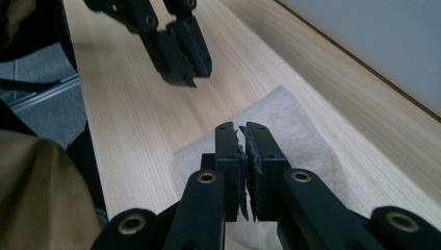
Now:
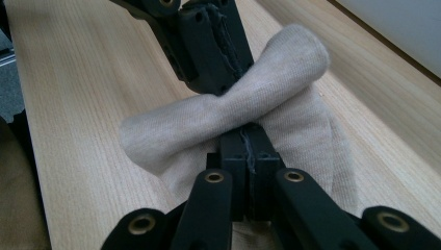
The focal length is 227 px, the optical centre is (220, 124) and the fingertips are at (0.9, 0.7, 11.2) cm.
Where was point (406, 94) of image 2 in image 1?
[412, 134]
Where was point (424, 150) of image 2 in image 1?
[429, 187]
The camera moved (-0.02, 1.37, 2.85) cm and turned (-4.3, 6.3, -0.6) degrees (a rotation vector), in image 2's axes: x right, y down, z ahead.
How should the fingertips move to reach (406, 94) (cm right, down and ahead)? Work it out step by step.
In image 1: (412, 134)
Lens distortion: small
With the camera's turn undone = (412, 134) rotated by (4.3, -6.3, 0.6) degrees = (373, 119)
Shift in x = 373 - 406 = -33 px
Pixels from centre = 373 - 220 = 153 px
Depth = (focal length * move right - pixels from centre * move ahead) / shift = (227 * (-0.02) - 153 * 2.85) / (-33) = (-4.54 - 436.05) / (-33) = -440.59 / (-33) = 13.4 cm
Right of the camera = (x - centre x) * depth / focal length = (406 - 220) * 13.4 / 227 = 11.0 cm
Down from the camera = (y - centre y) * depth / focal length = (94 - 124) * 13.4 / 227 = -1.8 cm
Offset = (right, down, depth) - fingertips = (11.0, -1.8, 13.4) - (0.9, 0.7, 11.2) = (10.1, -2.5, 2.2) cm
Would the fingertips close on that exact spot? no
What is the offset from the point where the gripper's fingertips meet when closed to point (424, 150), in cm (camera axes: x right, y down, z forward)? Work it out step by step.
In image 1: (429, 187)
Lens distortion: small
With the camera's turn undone = (429, 187) rotated by (4.3, -6.3, 0.6) degrees = (384, 166)
Shift in x = 384 - 424 = -40 px
Pixels from centre = 384 - 220 = 164 px
Depth = (focal length * move right - pixels from centre * move ahead) / shift = (227 * (-0.02) - 164 * 2.85) / (-40) = (-4.54 - 467.4) / (-40) = -471.94 / (-40) = 11.8 cm
Right of the camera ~ 10.8 cm
Down from the camera ~ 1.3 cm
Offset = (right, down, depth) - fingertips = (10.8, 1.3, 11.8) - (0.9, 0.7, 11.2) = (9.9, 0.6, 0.6) cm
Would the fingertips close on that exact spot? no
